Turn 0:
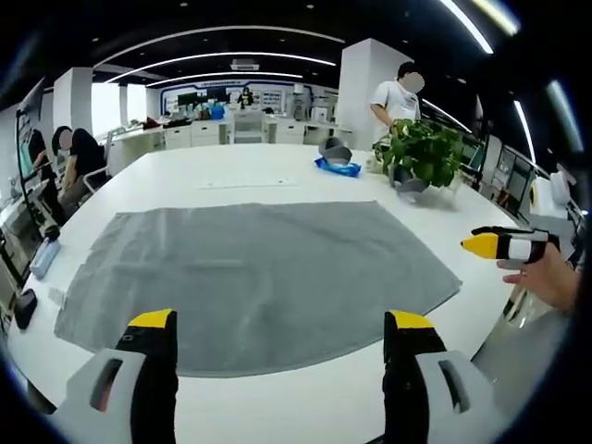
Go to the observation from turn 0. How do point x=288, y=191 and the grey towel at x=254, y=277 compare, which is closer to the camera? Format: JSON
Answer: {"answer": "grey towel at x=254, y=277"}
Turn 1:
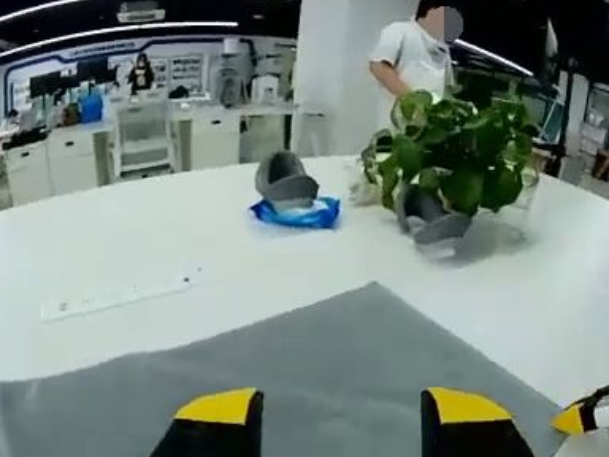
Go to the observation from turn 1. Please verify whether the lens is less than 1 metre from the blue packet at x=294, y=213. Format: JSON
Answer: {"answer": true}
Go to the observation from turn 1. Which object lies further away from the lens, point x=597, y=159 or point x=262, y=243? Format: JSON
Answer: {"answer": "point x=597, y=159"}
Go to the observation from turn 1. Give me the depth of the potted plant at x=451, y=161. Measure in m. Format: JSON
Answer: {"answer_m": 0.580}
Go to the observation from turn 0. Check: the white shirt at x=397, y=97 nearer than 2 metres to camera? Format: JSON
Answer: {"answer": true}
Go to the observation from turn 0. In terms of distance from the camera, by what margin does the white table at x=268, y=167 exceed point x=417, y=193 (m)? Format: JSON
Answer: {"answer_m": 0.126}
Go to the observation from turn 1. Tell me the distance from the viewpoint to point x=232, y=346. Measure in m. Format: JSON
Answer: {"answer_m": 0.356}
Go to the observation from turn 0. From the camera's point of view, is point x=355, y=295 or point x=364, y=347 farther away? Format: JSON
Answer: {"answer": "point x=355, y=295"}
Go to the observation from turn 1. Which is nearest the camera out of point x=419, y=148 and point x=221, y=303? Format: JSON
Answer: {"answer": "point x=221, y=303"}
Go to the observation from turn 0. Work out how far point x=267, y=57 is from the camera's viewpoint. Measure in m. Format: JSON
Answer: {"answer_m": 4.293}
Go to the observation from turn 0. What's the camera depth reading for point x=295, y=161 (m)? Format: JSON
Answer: {"answer_m": 0.771}
